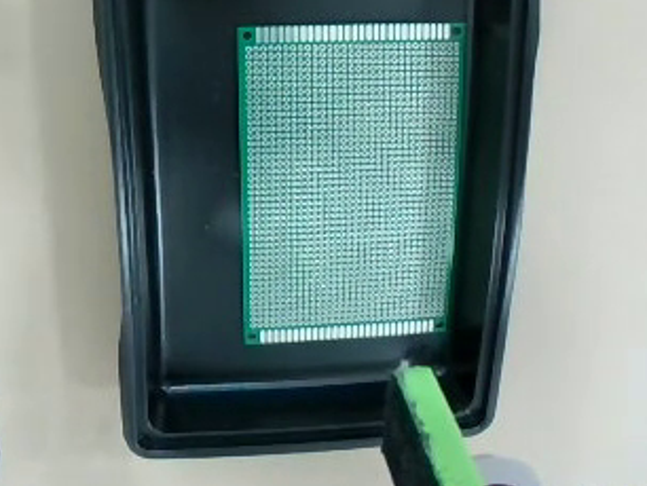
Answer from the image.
Find the distance between the spot at 330,136 and the spot at 593,279. (in inches) No need to be exact. Don't use digits.
Five inches.

Is the camera closer to the spot at 588,360 than to the spot at 60,94?
No.

Please tell me the depth of the spot at 294,449 as seen from the camera. (in inches) No need to be exact. Don't use digits.
Eleven inches.

Tell me the distance from the viewpoint to the spot at 593,279. (in inches) No need to be exact. Don't use digits.
Twelve inches.

how far is it the spot at 294,449 to the spot at 60,94
(in inches) No need to be exact. Don't use digits.
Six inches.

Camera distance of the spot at 330,136? (in inches) No need to be exact. Don't use digits.
Ten inches.

Depth estimate for the spot at 11,75, please. (in inches) No need to be exact. Don't use digits.
Nine inches.

distance camera the spot at 1,167
(in inches) No need to be exact. Don't use digits.
Ten inches.

